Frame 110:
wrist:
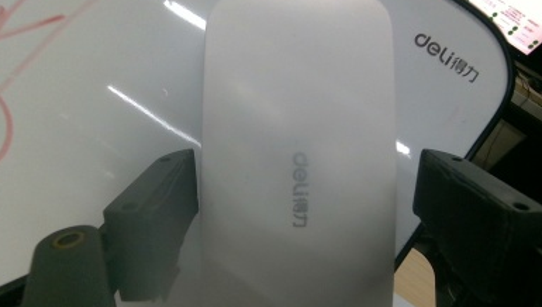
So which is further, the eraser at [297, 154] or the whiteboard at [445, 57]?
The whiteboard is more distant.

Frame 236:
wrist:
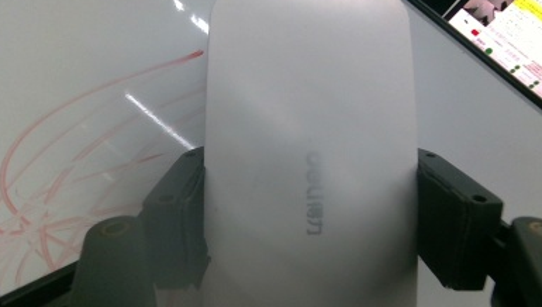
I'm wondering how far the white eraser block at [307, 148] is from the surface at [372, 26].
My estimate is 41 mm.

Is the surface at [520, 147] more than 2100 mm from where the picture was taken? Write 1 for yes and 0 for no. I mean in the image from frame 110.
0

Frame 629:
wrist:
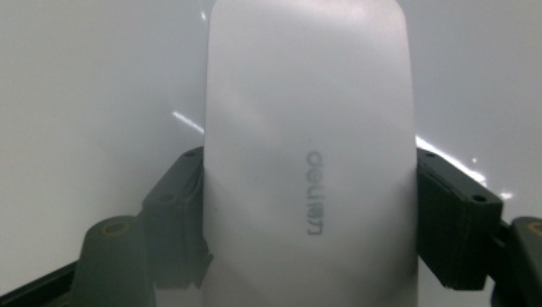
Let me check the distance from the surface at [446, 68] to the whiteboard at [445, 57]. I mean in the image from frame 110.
It comes to 5 mm.

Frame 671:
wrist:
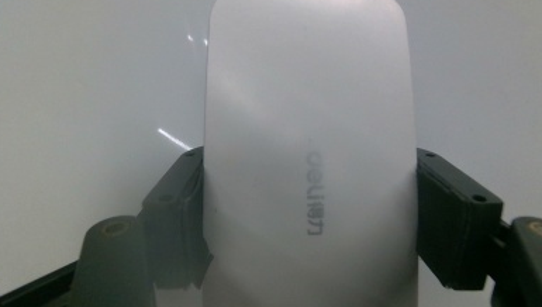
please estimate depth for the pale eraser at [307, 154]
That's 82 mm.

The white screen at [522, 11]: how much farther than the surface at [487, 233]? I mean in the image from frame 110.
1148 mm.

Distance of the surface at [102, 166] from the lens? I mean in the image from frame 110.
Around 126 mm.

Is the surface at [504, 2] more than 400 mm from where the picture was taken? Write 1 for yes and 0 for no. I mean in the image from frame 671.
0

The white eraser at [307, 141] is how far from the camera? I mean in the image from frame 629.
It's roughly 83 mm from the lens.

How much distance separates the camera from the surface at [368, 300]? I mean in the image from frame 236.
Looks like 83 mm.

